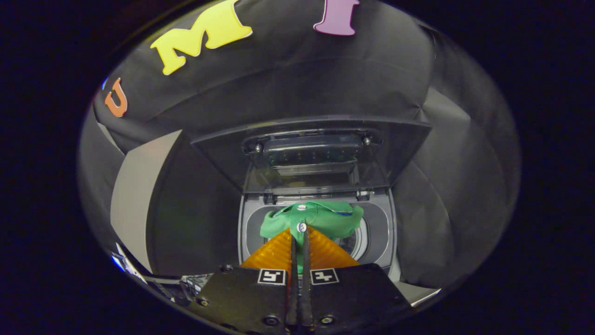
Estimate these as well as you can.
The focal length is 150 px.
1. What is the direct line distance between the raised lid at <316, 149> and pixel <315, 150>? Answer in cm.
0.4 centimetres
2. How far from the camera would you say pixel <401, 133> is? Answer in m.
0.173 metres
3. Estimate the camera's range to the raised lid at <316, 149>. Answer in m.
0.187 metres
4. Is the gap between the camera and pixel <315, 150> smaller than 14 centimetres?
no
